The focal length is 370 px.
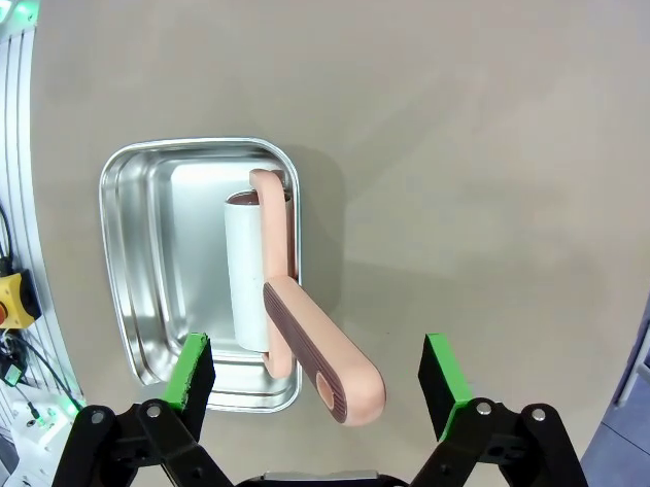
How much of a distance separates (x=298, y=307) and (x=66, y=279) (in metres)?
0.247

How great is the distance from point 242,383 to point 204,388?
0.156 metres

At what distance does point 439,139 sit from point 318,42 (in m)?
0.107

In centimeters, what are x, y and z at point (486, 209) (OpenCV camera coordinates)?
(12.0, -2.6, 25.9)

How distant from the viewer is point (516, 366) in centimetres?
29.6

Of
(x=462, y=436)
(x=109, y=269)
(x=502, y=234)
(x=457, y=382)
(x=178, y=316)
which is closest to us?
(x=462, y=436)

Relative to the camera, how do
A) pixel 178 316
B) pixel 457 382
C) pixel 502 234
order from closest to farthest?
pixel 457 382 < pixel 502 234 < pixel 178 316

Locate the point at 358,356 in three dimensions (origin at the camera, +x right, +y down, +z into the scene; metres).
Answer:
(0.012, 0.041, 0.130)

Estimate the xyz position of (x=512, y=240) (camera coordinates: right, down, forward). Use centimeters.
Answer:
(14.5, -0.3, 26.5)

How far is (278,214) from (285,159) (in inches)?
1.22

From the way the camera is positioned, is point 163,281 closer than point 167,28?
No

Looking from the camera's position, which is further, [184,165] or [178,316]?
[178,316]

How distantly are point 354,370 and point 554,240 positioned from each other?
23.1 centimetres

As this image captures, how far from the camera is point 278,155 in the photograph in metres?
0.198

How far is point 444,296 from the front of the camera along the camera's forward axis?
0.278 m

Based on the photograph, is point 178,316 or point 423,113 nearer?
point 423,113

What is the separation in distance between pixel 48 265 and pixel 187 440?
0.972 feet

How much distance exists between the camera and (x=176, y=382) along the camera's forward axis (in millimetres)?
108

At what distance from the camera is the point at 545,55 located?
225mm

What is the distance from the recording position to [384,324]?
0.935 feet

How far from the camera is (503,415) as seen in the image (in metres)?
0.092

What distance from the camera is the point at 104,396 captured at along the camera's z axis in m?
0.315

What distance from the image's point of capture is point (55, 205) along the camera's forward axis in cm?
26.3
